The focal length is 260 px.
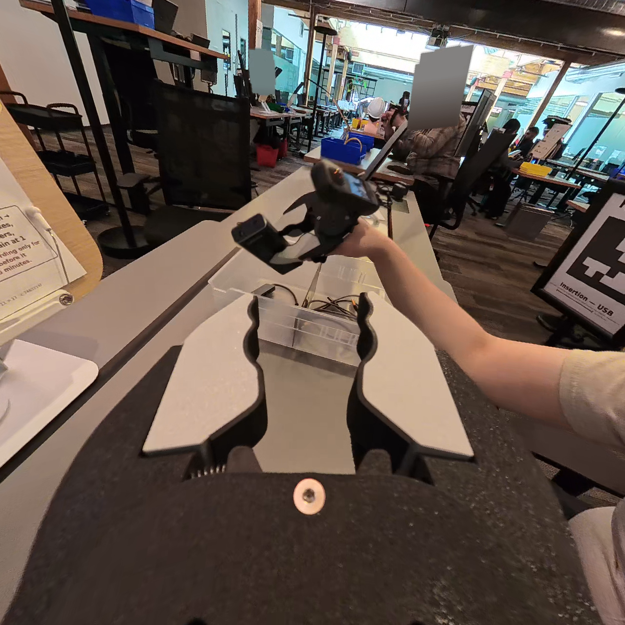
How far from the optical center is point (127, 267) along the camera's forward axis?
21.86 inches

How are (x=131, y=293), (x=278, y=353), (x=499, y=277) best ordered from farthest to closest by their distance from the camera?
(x=499, y=277)
(x=131, y=293)
(x=278, y=353)

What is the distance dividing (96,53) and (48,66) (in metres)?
3.261

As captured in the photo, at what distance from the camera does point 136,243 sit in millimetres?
1809

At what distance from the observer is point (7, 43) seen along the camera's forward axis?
3118 millimetres

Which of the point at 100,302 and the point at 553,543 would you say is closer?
the point at 553,543

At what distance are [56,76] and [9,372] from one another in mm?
5650

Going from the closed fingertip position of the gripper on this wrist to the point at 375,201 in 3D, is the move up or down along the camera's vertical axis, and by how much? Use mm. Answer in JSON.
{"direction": "up", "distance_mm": 144}

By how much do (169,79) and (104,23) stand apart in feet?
8.389

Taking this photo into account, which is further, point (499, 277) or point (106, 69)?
point (499, 277)

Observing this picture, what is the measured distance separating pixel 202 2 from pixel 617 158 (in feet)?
26.199

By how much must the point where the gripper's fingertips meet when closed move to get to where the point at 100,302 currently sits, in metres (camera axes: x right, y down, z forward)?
(-0.374, -0.009, 0.319)

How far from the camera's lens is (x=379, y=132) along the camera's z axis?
10.955 ft

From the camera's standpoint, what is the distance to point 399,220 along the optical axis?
122.7 centimetres

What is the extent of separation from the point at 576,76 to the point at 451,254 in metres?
5.595

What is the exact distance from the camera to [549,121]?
387.0 centimetres

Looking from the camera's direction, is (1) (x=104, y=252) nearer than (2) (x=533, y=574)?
No

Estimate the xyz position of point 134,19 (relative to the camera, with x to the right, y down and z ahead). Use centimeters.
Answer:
(-103.7, -171.0, 153.1)

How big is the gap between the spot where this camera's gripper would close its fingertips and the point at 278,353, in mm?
316

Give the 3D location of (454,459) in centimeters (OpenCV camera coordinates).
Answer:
(3.3, 3.4, 6.0)

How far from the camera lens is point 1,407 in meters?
0.302

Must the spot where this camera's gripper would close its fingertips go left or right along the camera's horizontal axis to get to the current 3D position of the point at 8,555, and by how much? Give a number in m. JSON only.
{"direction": "left", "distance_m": 0.256}

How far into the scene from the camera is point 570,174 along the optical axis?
14.050ft

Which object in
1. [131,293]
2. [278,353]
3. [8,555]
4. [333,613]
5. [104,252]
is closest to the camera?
[333,613]

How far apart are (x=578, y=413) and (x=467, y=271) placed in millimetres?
2507

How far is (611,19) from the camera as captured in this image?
401.8cm

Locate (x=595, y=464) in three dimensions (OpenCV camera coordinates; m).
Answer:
(0.548, 0.294, 0.508)
